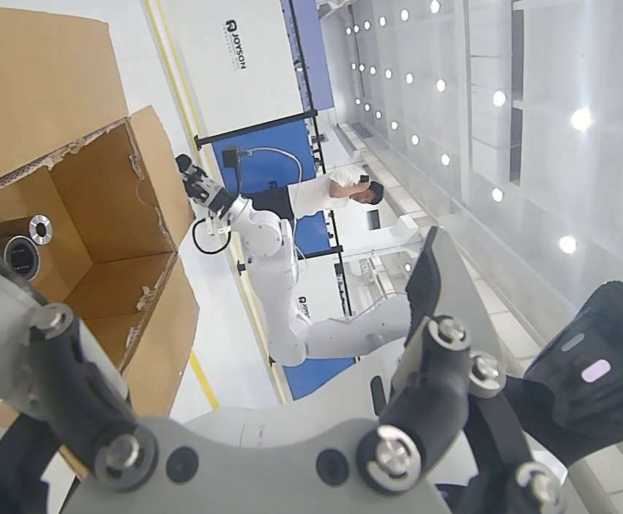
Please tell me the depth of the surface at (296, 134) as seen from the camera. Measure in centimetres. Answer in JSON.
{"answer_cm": 311.0}
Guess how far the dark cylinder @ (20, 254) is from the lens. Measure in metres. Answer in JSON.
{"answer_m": 0.337}
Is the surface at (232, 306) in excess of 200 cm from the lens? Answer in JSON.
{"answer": true}
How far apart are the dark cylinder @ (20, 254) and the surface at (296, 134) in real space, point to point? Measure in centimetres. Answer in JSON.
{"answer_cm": 299.3}
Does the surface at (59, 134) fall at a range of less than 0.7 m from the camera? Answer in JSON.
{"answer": true}
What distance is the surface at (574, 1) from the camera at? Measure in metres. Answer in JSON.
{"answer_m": 4.289}
